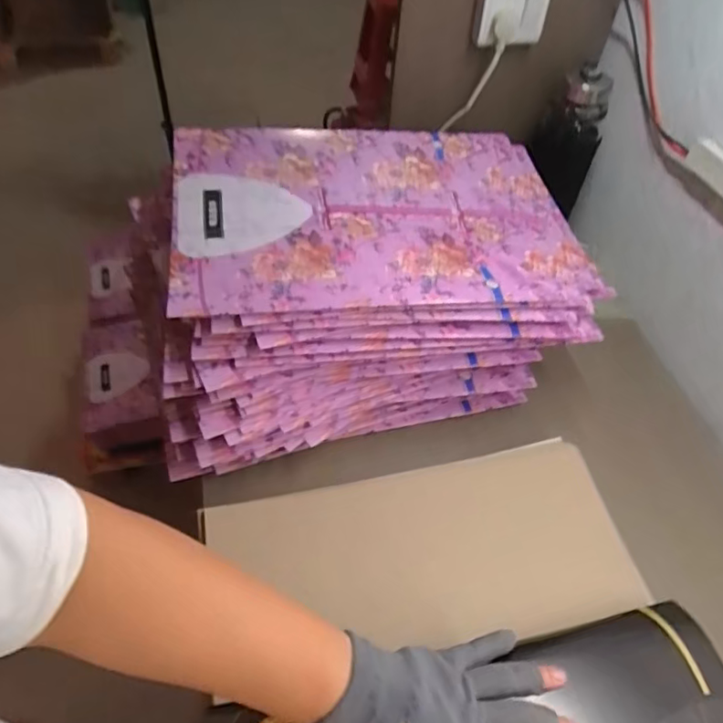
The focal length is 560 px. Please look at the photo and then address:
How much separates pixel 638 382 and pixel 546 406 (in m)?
0.144

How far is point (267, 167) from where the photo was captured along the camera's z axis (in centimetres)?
66.1

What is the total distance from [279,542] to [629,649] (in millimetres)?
320

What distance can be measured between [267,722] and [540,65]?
823mm

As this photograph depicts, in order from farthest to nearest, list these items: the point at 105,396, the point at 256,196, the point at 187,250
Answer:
the point at 105,396 > the point at 256,196 > the point at 187,250

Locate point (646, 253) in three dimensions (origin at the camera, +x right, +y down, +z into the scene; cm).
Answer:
(40.6, -15.4, 80.3)

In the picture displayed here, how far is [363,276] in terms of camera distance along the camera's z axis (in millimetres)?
561

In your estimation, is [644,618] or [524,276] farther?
[524,276]

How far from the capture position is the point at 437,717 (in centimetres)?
36.0

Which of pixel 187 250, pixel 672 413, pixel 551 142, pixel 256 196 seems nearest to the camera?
pixel 187 250

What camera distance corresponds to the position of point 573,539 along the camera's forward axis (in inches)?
22.82

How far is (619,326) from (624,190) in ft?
0.678

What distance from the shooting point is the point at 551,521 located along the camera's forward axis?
0.585 m

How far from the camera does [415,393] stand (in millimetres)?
627

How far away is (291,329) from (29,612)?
1.037ft

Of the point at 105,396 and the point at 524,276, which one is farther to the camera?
the point at 105,396

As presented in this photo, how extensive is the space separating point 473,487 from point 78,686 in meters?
0.876

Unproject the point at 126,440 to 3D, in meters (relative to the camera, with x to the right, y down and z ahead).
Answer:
(-0.543, 0.182, 1.303)

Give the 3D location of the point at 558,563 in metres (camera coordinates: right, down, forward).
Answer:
(0.202, 0.207, 0.578)

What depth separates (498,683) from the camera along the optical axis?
15.38 inches

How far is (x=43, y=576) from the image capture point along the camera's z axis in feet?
0.925

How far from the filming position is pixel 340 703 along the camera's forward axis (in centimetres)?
34.1

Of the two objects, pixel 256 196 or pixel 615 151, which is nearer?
pixel 256 196
